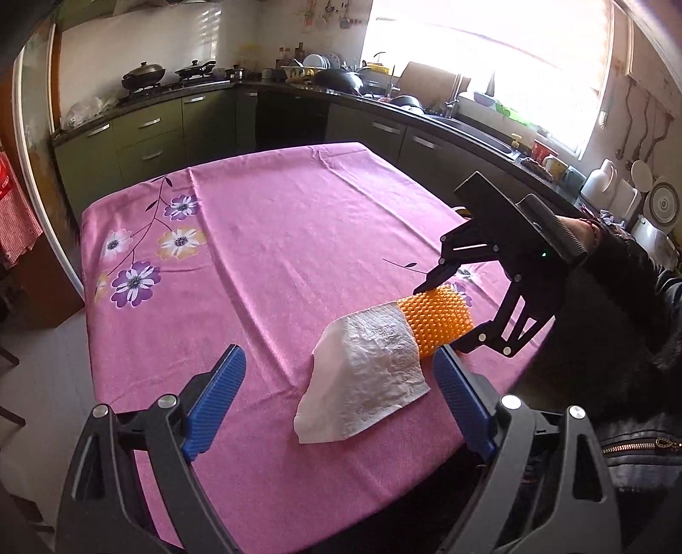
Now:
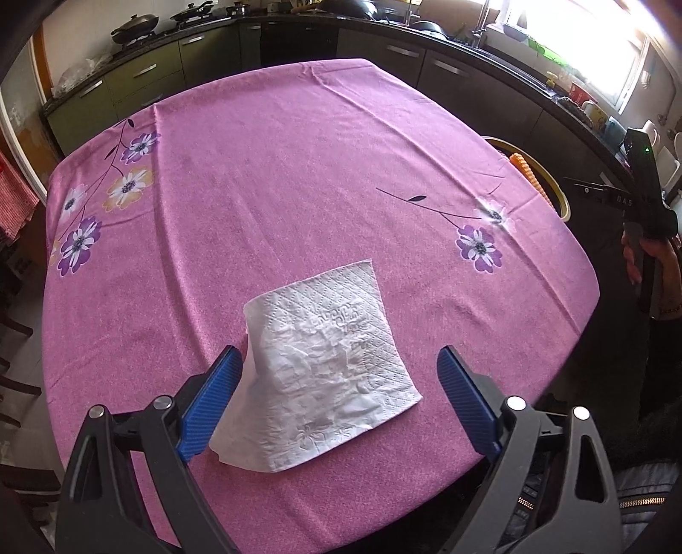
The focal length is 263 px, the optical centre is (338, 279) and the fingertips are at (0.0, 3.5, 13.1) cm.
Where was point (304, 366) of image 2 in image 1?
[366, 359]
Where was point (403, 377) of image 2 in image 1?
[419, 375]
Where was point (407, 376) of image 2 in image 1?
[422, 374]
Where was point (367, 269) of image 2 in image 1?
[395, 306]
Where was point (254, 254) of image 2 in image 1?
[308, 303]
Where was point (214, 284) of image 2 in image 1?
[281, 322]
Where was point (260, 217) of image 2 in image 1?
[307, 278]
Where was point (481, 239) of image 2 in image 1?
[456, 289]
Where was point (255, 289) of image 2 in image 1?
[314, 326]
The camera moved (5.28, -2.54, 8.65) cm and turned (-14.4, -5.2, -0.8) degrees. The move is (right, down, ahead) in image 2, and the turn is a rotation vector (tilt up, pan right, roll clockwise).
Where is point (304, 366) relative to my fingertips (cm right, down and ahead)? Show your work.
Match in image 1: (366, 359)
Lens distortion: small
Without the rotation = (366, 359) rotated by (14.4, 5.2, 0.8) degrees = (388, 292)
Parallax in x = 388 − 304 = 84 px
Pixels from centre = 388 − 338 = 50 px
Depth = (focal length × move right − pixels from centre × move ahead) / parallax = (263 × 5.28 − 50 × 8.65) / 84 = (1388.64 − 432.5) / 84 = 956.14 / 84 = 11.4 cm
Right of the camera ≈ -1.6 cm
Down from the camera ≈ 3.9 cm
From the fingertips = (right, down, depth) − fingertips = (-1.6, 3.9, 11.4) − (0.0, 3.5, 13.1) = (-1.6, 0.4, -1.7) cm
Between the fingers? yes
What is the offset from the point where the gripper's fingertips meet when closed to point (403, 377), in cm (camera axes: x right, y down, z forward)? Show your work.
Match in image 1: (419, 375)
Lens distortion: small
Without the rotation = (419, 375) rotated by (14.4, 5.2, 0.8) degrees = (440, 308)
Parallax in y = 308 − 377 = -69 px
Pixels from centre = 308 − 279 = 29 px
Depth = (focal length × move down − pixels from centre × move ahead) / parallax = (263 × (-2.54) − 29 × 8.65) / (-69) = (-668.02 − 250.85) / (-69) = -918.87 / (-69) = 13.3 cm
Right of the camera ≈ 3.5 cm
Down from the camera ≈ 5.3 cm
From the fingertips = (right, down, depth) − fingertips = (3.5, 5.3, 13.3) − (0.0, 3.5, 13.1) = (3.5, 1.8, 0.2) cm
Between the fingers? no
